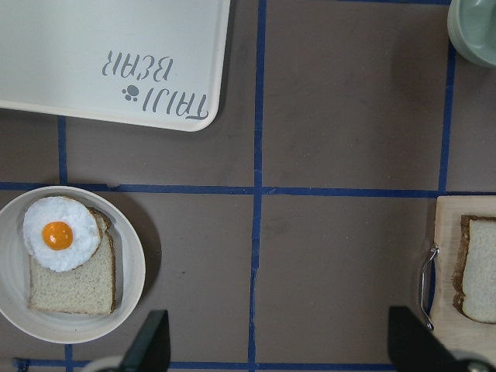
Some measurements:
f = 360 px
> Estimate the distance from the camera to the fried egg. Round it.
43 cm
> For a 6 cm opening, is the fried egg narrow enough? Reply YES or NO.
NO
